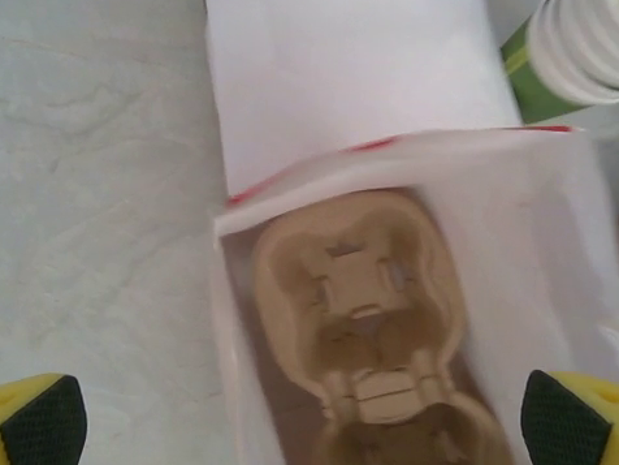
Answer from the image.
From the camera, how far is pixel (371, 68) (inches)? 13.9 in
Checking: how far is pixel (142, 452) from my camera right now (inches)? 14.7 in
From where this photo was taken, how far away is pixel (397, 50) (inches)? 14.0 in
Along the viewing direction, how far away is pixel (470, 34) (inches)? 14.3 in
How far does pixel (176, 64) lie from the point of view of this shot (inches)? 15.5 in
Please identify which of pixel (362, 203) and pixel (268, 37) is nearest the camera. pixel (362, 203)
Pixel (397, 50) is how far from pixel (176, 64) (inches)? 6.8 in
